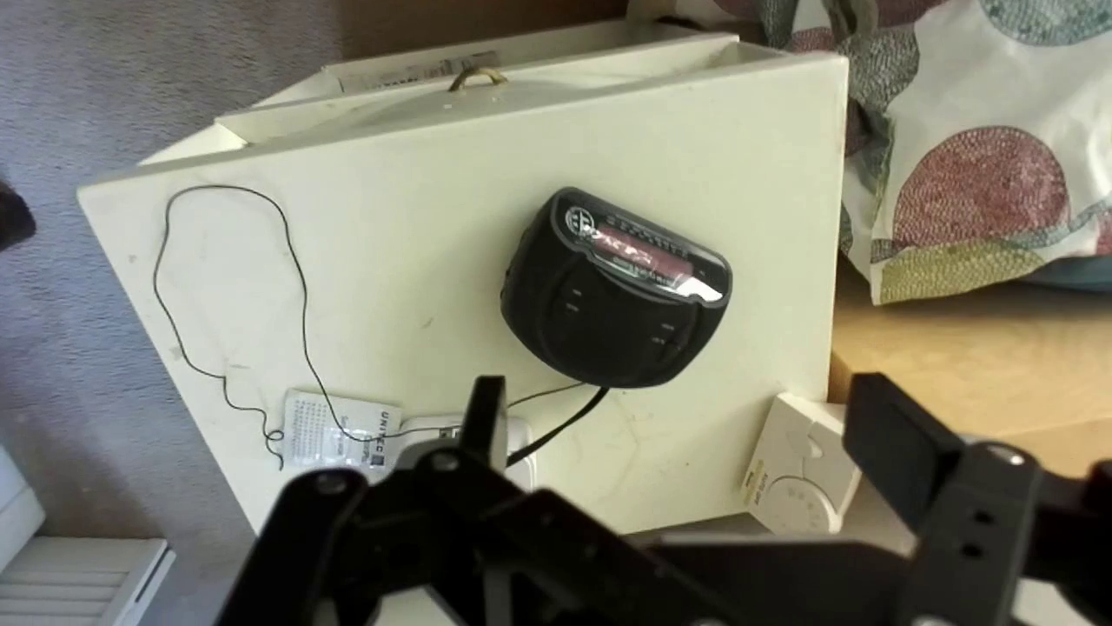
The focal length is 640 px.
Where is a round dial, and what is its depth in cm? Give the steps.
Position in the image: (799, 507)
Edges: (759, 505), (832, 505)
Size in the image = 832 - 759 = 73 px
Actual size ~ 5.7 cm
Distance = focal length * actual size / size in the image = 640 * 5.7 / 73 = 50.0 cm
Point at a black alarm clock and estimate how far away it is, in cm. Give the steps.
Position in the image: (616, 304)
Edges: (513, 254), (707, 343)
Size in the image = sqrt((707 - 513)**2 + (343 - 254)**2) = 213 px
Actual size ~ 13.5 cm
Distance = focal length * actual size / size in the image = 640 * 13.5 / 213 = 40.6 cm
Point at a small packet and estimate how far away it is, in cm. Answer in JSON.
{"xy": [313, 431], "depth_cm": 45.4}
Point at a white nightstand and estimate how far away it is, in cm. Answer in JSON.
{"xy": [418, 296], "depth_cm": 41.8}
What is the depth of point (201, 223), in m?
0.383
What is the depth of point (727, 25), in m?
0.703
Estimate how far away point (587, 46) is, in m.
0.904
